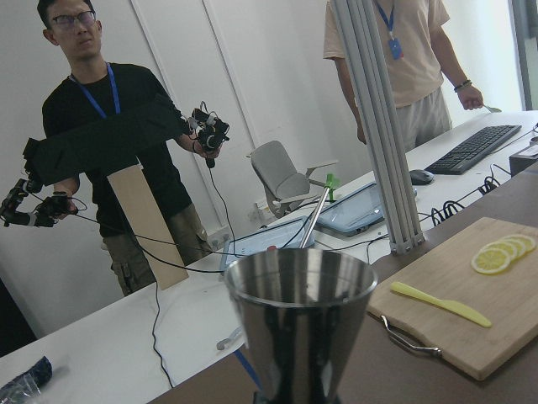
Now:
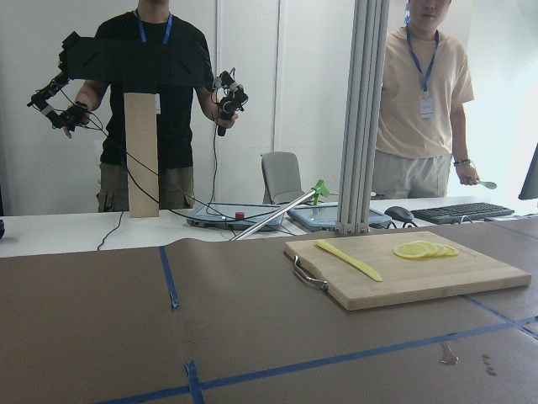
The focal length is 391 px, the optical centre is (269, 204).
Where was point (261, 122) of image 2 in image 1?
[231, 119]
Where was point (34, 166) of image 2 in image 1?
[31, 255]
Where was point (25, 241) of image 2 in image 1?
[79, 366]
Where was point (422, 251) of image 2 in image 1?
[503, 258]
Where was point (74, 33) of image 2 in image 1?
[30, 139]
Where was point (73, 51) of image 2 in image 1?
[38, 158]
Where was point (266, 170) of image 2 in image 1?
[258, 170]
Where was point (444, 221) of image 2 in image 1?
[464, 169]
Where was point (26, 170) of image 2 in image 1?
[26, 263]
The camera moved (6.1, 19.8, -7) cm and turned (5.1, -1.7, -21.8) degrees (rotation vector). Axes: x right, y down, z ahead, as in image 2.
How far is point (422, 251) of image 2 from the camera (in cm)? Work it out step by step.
Match in image 1: (503, 258)
Lens distortion: small
Corrected for the turn = (503, 258) rotated by (-5.1, 1.7, 21.8) degrees = (480, 384)
Parallax in y = 384 - 251 = 133 px
Pixels from centre = 384 - 204 = 180 px
Depth = (focal length × move down - pixels from centre × move ahead) / parallax = (391 × 19.8 - 180 × (-7)) / 133 = (7741.8 - (-1260)) / 133 = 9001.8 / 133 = 67.7 cm
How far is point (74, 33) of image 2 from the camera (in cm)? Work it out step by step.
Match in image 1: (30, 139)
Lens distortion: small
Corrected for the turn = (30, 139) rotated by (-5.1, 1.7, 21.8) degrees = (83, 96)
Parallax in y = 96 - 33 = 63 px
Pixels from centre = 96 - 204 = -108 px
Depth = (focal length × move down - pixels from centre × move ahead) / parallax = (391 × 19.8 - (-108) × (-7)) / 63 = (7741.8 - 756) / 63 = 6985.8 / 63 = 110.9 cm
